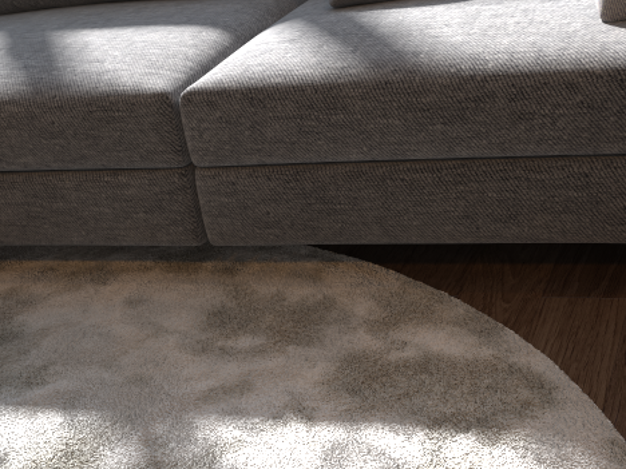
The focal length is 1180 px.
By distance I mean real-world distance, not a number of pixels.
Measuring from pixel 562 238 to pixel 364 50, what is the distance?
1.57 feet

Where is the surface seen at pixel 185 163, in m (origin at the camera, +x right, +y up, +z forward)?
(-0.23, 0.13, 2.18)

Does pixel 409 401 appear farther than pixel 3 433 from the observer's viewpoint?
No

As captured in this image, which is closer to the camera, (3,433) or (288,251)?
(3,433)

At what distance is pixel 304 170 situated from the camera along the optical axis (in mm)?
2093

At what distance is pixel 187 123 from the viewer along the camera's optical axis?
83.7 inches

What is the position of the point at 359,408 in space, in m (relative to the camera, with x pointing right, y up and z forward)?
(0.07, -0.26, 1.77)

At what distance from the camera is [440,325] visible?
1.97 m

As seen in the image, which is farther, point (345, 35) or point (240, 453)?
point (345, 35)

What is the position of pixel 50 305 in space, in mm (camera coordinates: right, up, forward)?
(-506, -137, 2310)

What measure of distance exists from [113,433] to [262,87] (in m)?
0.65

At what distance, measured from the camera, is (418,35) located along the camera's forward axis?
2.10 metres

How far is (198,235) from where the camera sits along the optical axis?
2232 mm

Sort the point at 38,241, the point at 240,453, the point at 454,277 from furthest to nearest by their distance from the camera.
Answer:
the point at 38,241, the point at 454,277, the point at 240,453

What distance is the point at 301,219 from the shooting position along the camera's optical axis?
2.12m

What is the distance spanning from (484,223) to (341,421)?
465mm

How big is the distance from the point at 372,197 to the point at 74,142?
0.58m

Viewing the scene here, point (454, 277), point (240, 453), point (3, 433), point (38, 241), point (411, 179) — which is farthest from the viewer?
point (38, 241)

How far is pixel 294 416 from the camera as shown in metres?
1.78

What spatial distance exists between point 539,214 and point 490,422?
433 mm

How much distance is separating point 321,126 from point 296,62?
0.48 feet

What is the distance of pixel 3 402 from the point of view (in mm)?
1972

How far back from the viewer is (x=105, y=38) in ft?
8.08
